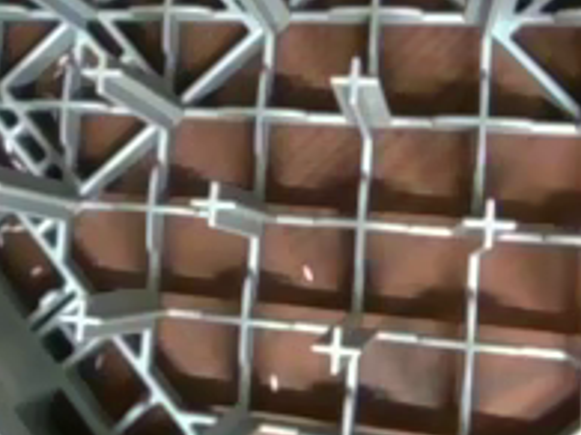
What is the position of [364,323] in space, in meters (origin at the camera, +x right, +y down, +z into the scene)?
(0.025, 0.037, 0.360)

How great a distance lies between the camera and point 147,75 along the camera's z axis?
0.364 m

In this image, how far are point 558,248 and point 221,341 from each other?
122 mm

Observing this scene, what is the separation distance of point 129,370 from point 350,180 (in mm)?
109

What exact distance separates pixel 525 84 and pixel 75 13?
16.6 cm

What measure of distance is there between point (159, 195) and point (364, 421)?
0.359 ft

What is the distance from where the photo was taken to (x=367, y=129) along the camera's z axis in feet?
1.150

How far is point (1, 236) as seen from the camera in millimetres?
384

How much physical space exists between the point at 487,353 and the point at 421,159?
0.232ft

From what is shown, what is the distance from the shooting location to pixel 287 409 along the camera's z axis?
14.39 inches

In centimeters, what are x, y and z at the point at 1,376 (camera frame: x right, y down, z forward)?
(-9.9, 5.5, 32.5)

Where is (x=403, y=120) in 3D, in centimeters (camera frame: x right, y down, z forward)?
(3.8, -3.4, 35.1)

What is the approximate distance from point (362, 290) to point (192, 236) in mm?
65

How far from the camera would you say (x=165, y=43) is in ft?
1.188

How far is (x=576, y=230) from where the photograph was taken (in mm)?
350

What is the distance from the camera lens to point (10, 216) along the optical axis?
1.256ft

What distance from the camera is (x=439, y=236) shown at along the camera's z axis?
36.0 cm

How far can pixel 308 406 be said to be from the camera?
0.365 meters
